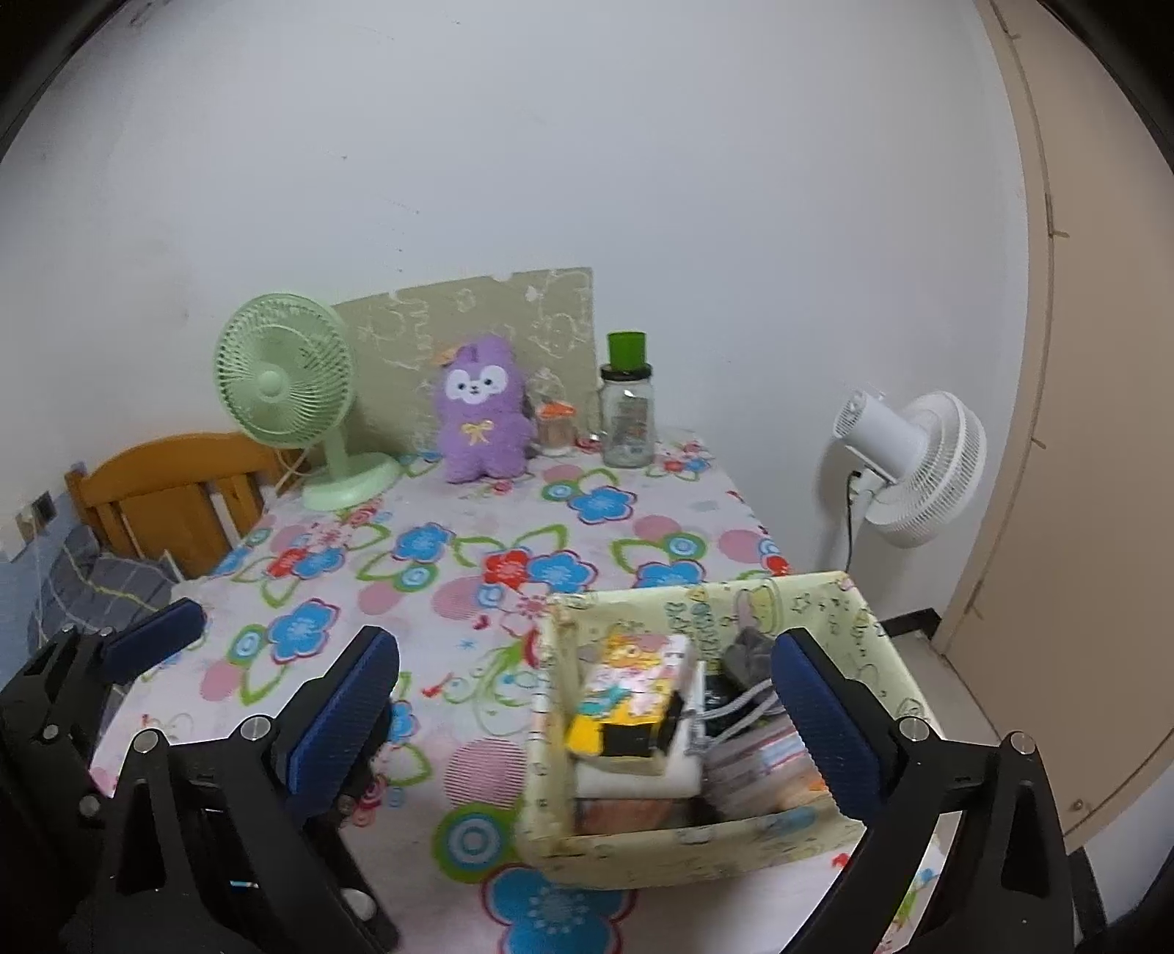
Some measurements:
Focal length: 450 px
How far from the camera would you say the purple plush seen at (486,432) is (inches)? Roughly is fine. It's about 24 inches away.
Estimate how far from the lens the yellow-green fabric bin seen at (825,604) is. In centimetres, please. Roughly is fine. 27 centimetres, roughly.
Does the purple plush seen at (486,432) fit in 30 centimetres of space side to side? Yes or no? Yes.
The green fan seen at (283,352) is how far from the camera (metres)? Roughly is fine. It's about 0.45 metres away.
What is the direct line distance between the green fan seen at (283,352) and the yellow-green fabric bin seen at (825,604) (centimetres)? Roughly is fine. Looks like 62 centimetres.
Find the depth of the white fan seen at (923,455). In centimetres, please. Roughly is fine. 59 centimetres, roughly.
